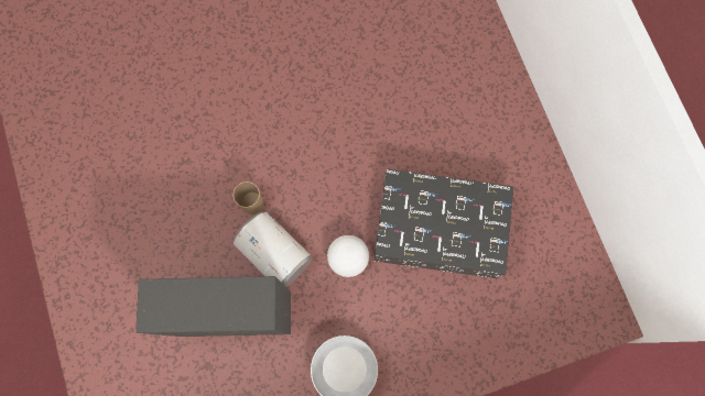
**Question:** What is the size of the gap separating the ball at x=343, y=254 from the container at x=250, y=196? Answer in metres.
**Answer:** 0.132

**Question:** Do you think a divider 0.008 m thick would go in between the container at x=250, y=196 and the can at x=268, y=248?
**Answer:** yes

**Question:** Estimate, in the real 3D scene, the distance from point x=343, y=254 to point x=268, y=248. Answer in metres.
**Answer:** 0.116

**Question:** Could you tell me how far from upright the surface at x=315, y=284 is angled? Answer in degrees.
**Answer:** 90

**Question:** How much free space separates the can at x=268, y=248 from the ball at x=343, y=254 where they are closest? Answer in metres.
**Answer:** 0.025

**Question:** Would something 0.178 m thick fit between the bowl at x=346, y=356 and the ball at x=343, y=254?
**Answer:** no

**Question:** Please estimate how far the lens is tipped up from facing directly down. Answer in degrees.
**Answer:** 13

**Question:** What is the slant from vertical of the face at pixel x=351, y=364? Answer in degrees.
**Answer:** 90

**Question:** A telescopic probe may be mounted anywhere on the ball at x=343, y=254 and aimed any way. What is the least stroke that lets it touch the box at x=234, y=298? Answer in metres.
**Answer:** 0.075

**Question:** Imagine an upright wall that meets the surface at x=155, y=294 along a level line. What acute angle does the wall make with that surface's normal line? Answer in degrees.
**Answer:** 0

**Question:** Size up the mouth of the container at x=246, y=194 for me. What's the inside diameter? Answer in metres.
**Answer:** 0.040

